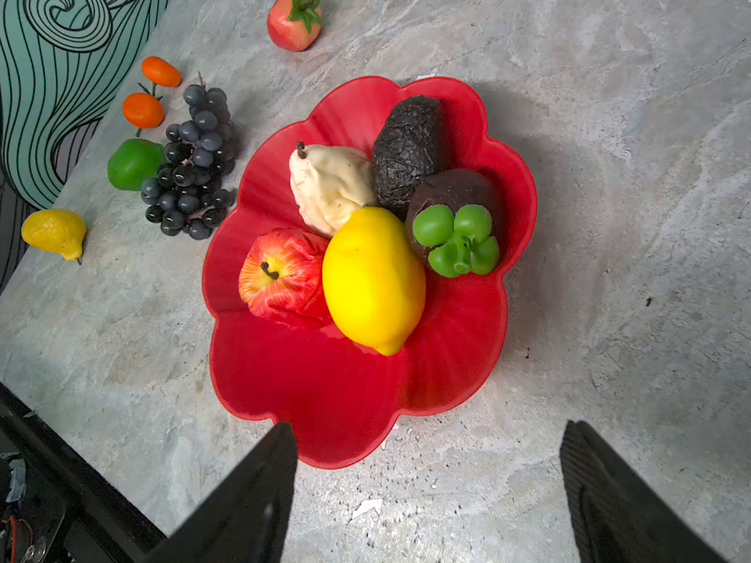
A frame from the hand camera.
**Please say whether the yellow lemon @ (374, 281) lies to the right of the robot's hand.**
no

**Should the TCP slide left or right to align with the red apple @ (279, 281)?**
For the red apple @ (279, 281), it's left.

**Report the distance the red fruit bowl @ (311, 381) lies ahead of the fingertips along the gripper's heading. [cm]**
Looks like 12.2cm.

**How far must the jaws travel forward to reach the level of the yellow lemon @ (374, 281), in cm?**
It's 12.3cm.

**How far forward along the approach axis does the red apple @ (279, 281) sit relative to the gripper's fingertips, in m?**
0.137m ahead.

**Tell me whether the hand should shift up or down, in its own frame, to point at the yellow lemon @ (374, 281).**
Shift down.

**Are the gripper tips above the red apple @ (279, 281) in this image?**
No.

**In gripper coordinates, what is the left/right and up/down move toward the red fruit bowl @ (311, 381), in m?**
Move 0.078m left and 0.112m down.

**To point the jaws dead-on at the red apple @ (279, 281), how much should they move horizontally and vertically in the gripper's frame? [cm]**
Go 9.4cm left and 4.5cm down.

